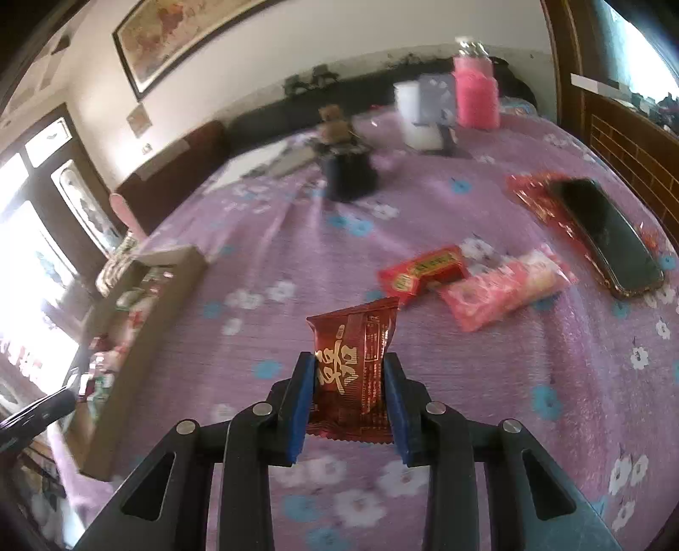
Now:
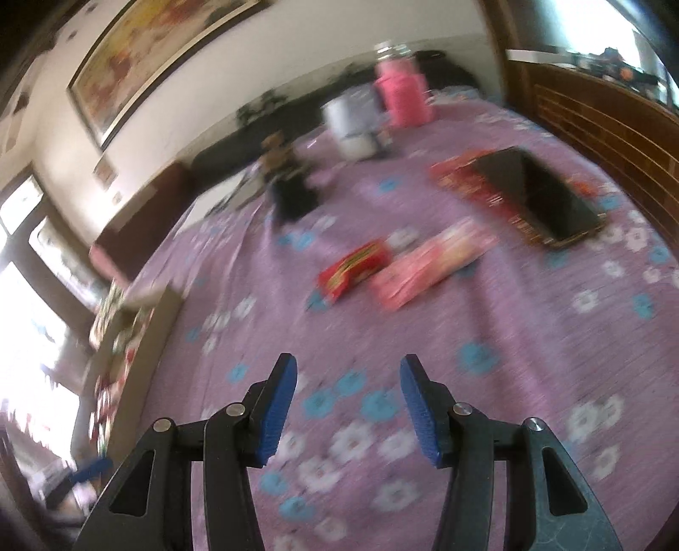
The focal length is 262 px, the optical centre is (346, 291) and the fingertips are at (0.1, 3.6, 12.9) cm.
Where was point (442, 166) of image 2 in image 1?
[517, 180]
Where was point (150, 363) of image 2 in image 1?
[159, 330]
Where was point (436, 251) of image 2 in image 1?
[520, 276]
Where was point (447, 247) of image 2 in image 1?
[531, 274]
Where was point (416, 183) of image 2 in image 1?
[488, 192]
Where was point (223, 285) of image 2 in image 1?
[256, 260]
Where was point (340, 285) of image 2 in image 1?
[408, 290]
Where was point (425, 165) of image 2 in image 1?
[496, 174]
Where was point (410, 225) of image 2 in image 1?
[482, 236]
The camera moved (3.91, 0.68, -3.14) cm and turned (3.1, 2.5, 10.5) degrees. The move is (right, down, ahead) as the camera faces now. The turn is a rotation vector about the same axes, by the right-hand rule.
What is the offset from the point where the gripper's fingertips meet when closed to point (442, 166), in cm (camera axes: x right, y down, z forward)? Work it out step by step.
In image 1: (517, 180)
Lens distortion: too large to triangulate
Depth by eye ~ 25.9 cm
Right of the camera ~ 11.0 cm
Down from the camera ~ -14.2 cm
From the fingertips = (right, down, depth) - fingertips = (11.0, -14.2, 25.9) - (0.1, 3.6, 12.9) = (10.9, -17.8, 13.0) cm
Between the fingers? no
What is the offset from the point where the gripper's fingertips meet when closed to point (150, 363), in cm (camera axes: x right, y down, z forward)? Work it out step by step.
In image 1: (159, 330)
Lens distortion: too large to triangulate
Depth by eye ~ 24.2 cm
Right of the camera ~ -23.6 cm
Down from the camera ~ 8.6 cm
From the fingertips = (right, down, depth) - fingertips = (-23.6, 8.6, 24.2) - (0.1, 3.6, 12.9) = (-23.7, 5.0, 11.3) cm
Between the fingers? no
